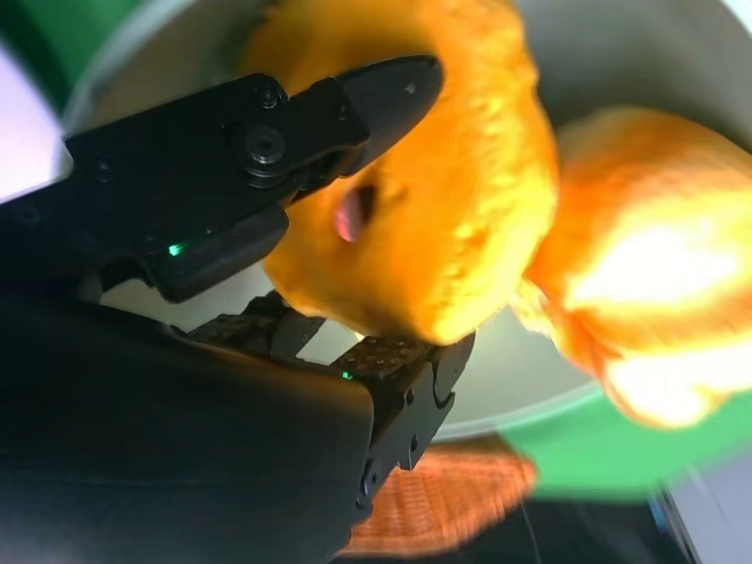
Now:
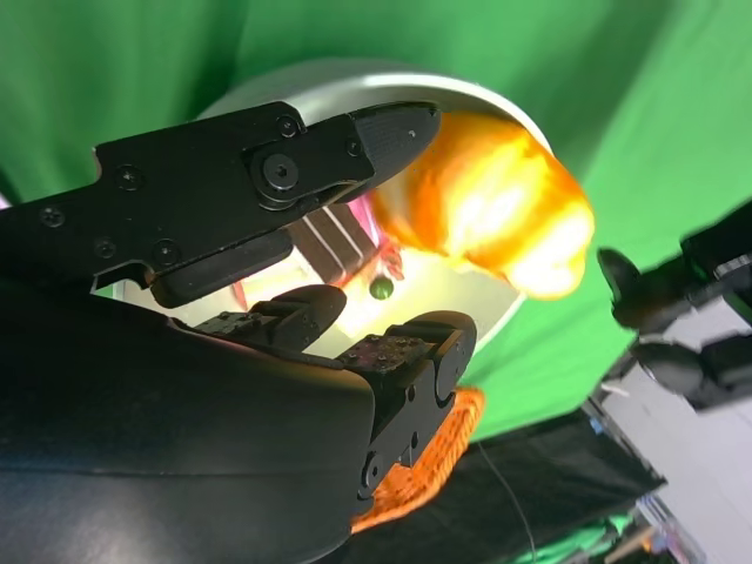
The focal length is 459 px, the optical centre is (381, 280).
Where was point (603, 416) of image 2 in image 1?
[671, 511]
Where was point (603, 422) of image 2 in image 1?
[668, 517]
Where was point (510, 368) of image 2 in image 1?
[579, 433]
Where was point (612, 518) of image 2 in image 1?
out of view
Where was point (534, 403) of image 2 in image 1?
[594, 477]
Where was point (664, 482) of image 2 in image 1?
out of view
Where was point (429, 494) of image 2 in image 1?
[443, 537]
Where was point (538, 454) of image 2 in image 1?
[580, 520]
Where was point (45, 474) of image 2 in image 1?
on the gripper
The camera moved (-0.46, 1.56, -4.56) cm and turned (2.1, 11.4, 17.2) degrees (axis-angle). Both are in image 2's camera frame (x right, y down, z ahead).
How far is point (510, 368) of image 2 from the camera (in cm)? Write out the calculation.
Match in image 1: (579, 433)
Lens distortion: small
Without the rotation = (579, 433) rotated by (-2.1, -11.4, -17.2) degrees = (516, 392)
Disparity in y = 392 − 368 = 24 px
Pixels from centre = 392 − 280 = 112 px
Depth = (focal length × move down − pixels from centre × move ahead) ÷ disparity = (459 × 1.56 − 112 × (-4.56)) ÷ 24 = (716.04 − (-510.72)) ÷ 24 = 1226.76 ÷ 24 = 51.1 cm
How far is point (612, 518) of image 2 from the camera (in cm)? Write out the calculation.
Match in image 1: out of view, so can't triangulate
Depth by eye ≈ 94.2 cm
